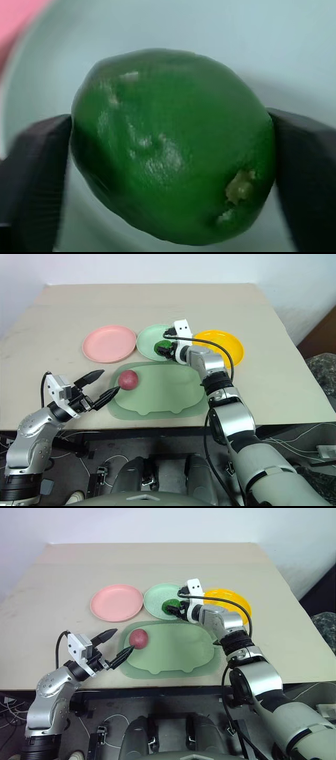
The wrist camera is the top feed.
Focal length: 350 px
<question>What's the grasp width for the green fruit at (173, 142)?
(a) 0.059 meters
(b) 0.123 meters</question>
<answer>a</answer>
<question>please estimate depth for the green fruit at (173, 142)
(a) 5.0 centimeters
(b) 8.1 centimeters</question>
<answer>b</answer>
